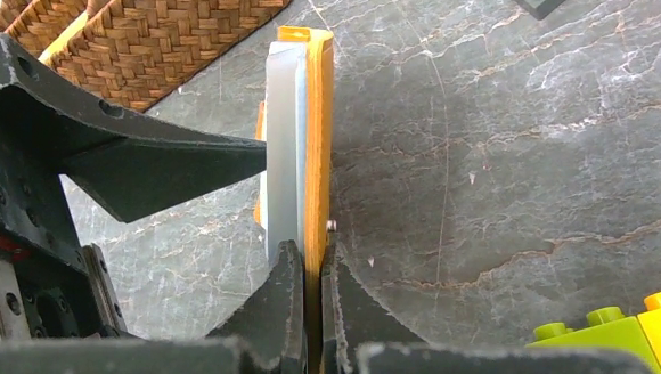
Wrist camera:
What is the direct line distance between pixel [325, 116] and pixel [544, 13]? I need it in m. about 0.153 m
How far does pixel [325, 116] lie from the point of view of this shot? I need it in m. about 0.108 m
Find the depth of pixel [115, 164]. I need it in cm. about 17.6 cm
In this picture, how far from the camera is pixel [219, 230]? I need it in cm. about 28.9 cm
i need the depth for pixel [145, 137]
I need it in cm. about 17.3 cm
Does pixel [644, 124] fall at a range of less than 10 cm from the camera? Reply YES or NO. NO
